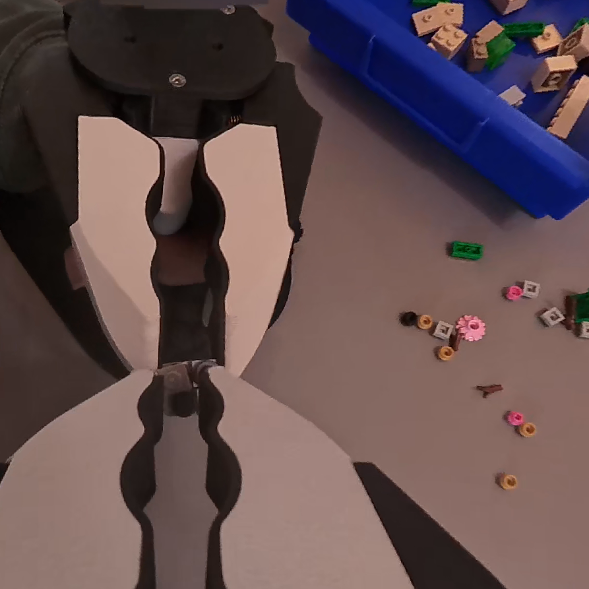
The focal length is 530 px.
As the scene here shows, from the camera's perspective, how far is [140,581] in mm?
63

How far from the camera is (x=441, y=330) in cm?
32.0

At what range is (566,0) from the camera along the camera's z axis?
441 mm

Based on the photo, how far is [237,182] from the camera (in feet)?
0.600

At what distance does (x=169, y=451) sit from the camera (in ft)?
0.869
